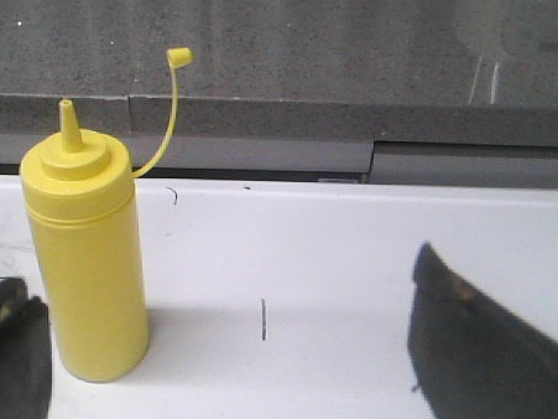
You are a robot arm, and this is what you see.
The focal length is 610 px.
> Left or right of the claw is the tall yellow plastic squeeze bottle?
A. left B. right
A. left
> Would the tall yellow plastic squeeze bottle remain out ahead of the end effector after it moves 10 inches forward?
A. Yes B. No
B. No
